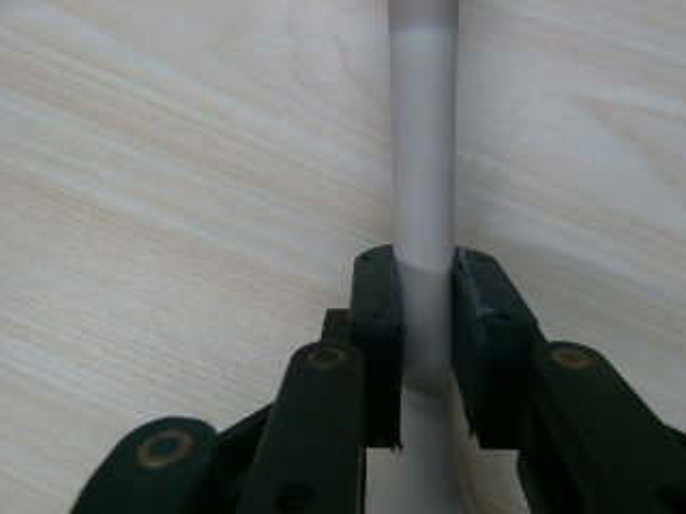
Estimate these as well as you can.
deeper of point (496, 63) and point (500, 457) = Point (496, 63).
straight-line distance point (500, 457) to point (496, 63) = 9.7 centimetres.
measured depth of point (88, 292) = 13.6 centimetres.
